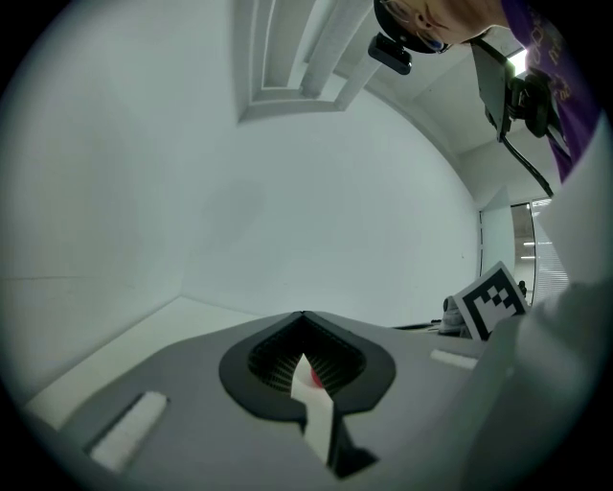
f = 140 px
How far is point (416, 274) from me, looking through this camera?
80.2 cm from the camera.
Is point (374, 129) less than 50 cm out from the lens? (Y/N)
N
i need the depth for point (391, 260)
The depth is 73.6 cm.
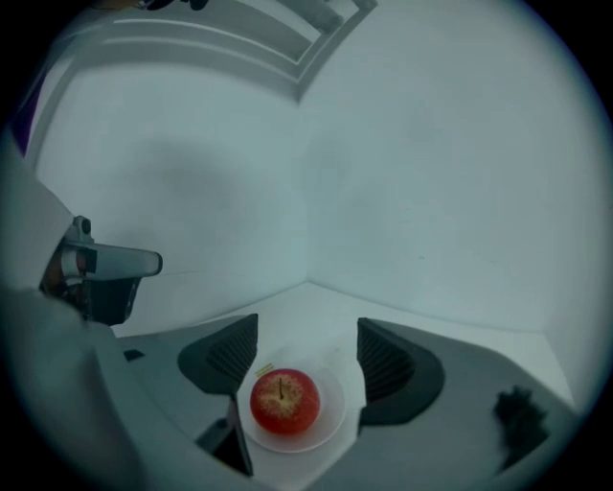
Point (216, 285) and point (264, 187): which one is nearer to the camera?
Going with point (216, 285).
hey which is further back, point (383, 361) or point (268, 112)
point (268, 112)
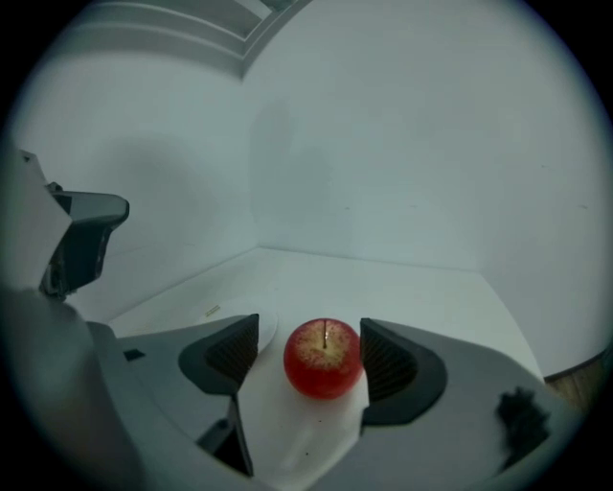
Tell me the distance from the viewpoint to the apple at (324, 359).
Close to 10.8 cm.
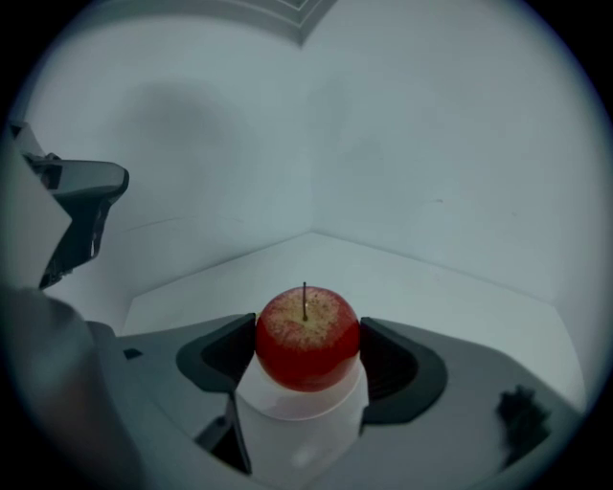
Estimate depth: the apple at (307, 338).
Estimated at 6.1 cm.
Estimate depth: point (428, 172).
Estimated at 24.3 cm.
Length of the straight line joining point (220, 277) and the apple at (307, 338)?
Best guess: 34.1 cm.
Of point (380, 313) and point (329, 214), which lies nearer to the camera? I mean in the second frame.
Point (380, 313).
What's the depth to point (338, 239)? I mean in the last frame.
48.7 cm, roughly.
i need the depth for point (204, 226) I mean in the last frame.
It's roughly 33.8 cm from the lens.
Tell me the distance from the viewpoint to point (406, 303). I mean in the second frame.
About 32.8 cm.
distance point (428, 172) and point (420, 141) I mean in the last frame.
They're about 7.2 cm apart.
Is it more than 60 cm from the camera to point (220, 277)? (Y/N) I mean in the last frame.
N
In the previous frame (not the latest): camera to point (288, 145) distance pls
Estimated at 42.2 cm.
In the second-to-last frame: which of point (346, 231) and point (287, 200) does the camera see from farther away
That's point (287, 200).
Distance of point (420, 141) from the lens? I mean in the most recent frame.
The camera is 23.0 cm from point (420, 141).
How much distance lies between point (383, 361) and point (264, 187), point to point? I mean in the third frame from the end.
That's roughly 51.5 cm.
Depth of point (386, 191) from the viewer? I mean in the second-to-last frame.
Roughly 32.4 cm.
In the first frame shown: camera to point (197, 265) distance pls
It's about 48.2 cm away.
